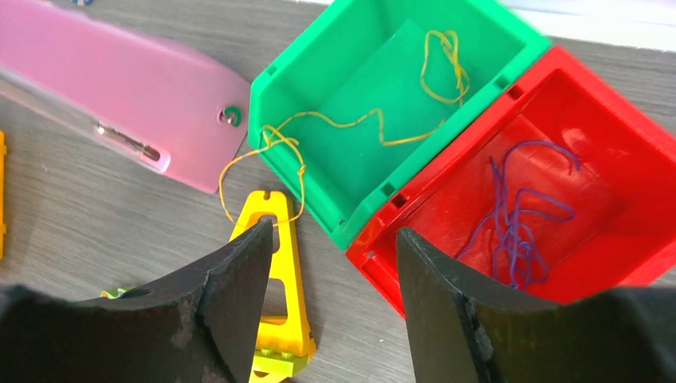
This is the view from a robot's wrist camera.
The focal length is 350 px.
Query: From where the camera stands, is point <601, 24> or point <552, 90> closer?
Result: Point <552, 90>
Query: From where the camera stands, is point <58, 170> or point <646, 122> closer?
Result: Point <646, 122>
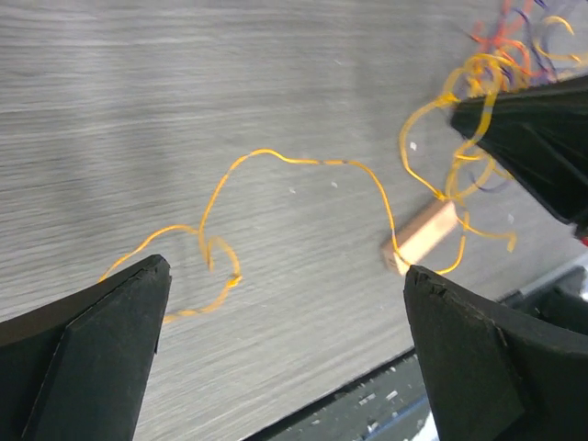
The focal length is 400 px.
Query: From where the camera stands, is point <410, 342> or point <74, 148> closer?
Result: Point <74, 148>
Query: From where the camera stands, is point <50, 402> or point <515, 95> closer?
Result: Point <50, 402>
